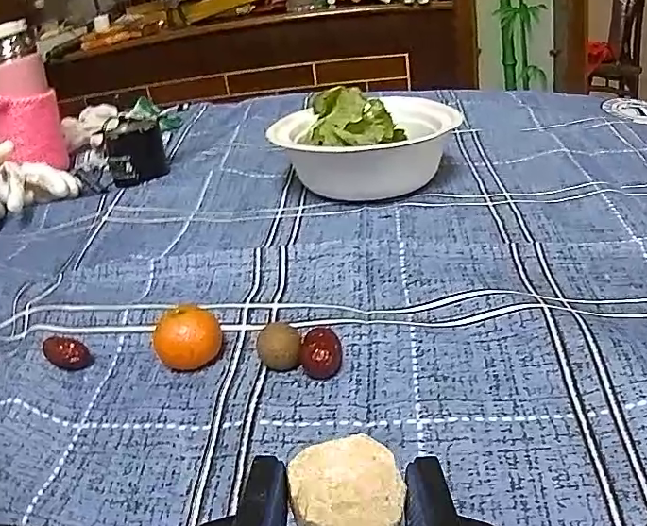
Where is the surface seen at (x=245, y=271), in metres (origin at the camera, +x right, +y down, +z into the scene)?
(-0.047, 0.005, 0.349)

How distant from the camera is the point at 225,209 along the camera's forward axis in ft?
1.47

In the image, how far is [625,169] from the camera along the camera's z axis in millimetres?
440

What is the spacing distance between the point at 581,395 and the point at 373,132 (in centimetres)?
27.2

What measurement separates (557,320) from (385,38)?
1.05 m

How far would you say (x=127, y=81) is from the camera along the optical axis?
1290mm

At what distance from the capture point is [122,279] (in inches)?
14.19

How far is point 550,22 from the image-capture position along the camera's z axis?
123.5 cm

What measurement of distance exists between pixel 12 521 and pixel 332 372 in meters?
0.15

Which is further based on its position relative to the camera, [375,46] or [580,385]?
[375,46]

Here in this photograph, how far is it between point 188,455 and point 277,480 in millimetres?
132

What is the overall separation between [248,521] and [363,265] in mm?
253

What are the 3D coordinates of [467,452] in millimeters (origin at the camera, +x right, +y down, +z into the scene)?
(55, 72, 210)

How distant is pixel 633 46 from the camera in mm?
2224

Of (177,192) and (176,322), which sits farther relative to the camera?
(177,192)

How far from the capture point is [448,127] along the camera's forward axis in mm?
399

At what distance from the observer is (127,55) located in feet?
4.13

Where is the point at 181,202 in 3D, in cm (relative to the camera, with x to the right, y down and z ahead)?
(-11.4, -5.0, 46.1)

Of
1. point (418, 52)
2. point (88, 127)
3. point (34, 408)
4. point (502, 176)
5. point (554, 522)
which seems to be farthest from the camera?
point (418, 52)

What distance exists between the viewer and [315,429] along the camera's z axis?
23.1cm

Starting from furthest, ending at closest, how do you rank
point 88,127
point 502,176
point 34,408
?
point 88,127 > point 502,176 > point 34,408

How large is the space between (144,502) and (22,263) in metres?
0.28

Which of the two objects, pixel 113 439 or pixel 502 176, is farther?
pixel 502 176
